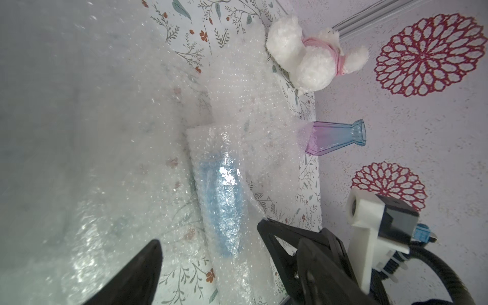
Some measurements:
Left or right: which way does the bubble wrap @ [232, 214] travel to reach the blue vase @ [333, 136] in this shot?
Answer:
Right
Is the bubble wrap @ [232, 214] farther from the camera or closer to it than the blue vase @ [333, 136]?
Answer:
Closer
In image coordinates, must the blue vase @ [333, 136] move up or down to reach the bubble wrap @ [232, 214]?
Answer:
Down
